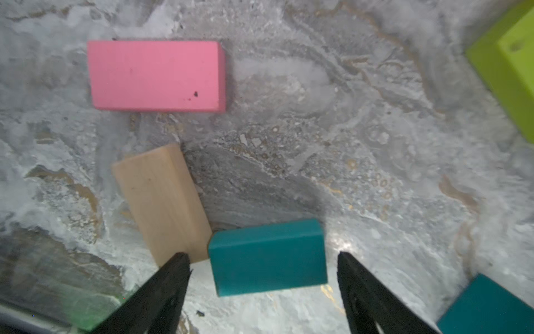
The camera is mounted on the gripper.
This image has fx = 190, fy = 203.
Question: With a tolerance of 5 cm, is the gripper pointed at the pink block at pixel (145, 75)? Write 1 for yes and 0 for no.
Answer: 0

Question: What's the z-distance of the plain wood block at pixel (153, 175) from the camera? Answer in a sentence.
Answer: The distance from the camera to the plain wood block at pixel (153, 175) is 9.2 cm.

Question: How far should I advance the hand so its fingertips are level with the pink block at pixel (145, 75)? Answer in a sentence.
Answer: Ignoring sideways offset, the pink block at pixel (145, 75) is ahead of the fingertips along the gripper's pointing direction by 3.2 cm.

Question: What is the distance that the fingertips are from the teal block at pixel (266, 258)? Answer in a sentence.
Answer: Measured from the fingertips, the teal block at pixel (266, 258) is 0.3 cm away.

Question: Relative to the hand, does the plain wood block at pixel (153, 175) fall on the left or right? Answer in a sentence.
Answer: For alignment with the plain wood block at pixel (153, 175), the direction of travel is left.

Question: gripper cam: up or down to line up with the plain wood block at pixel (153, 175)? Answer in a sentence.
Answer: From the wrist cam's viewpoint, getting the tool on the plain wood block at pixel (153, 175) means going up.

